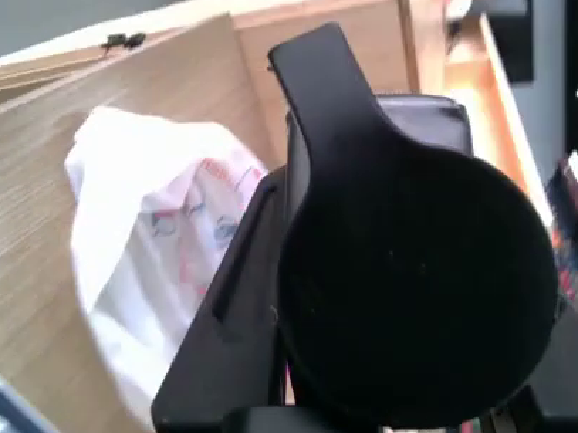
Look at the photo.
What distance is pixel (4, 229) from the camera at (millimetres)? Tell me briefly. Around 361 millimeters.
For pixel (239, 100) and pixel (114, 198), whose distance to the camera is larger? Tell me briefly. Pixel (239, 100) sits farther back.
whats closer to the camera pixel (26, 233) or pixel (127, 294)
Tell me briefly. Pixel (26, 233), I think.
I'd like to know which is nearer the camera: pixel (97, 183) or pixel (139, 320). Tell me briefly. The nearer one is pixel (97, 183).
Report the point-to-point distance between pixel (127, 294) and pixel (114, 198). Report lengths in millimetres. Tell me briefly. I'd say 129 millimeters.
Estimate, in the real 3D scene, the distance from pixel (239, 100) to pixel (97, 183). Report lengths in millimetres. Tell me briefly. 389 millimeters
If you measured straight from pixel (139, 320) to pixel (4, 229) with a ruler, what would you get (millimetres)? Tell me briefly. Looks like 159 millimeters.
